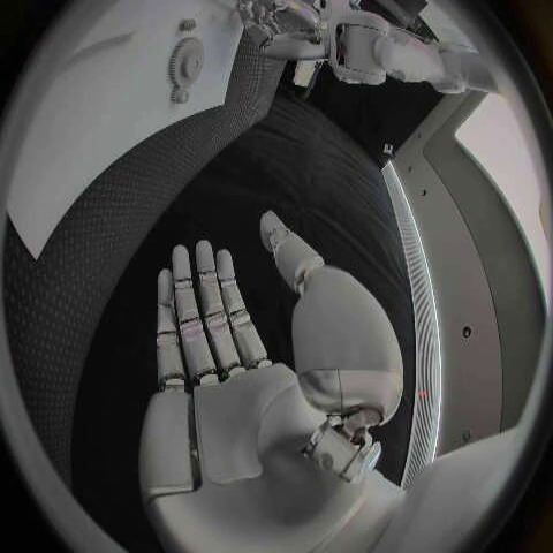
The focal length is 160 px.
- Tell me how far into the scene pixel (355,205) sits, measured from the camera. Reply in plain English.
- In this image, the depth of pixel (355,205) is roughly 1214 mm.
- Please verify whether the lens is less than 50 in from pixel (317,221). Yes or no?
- yes
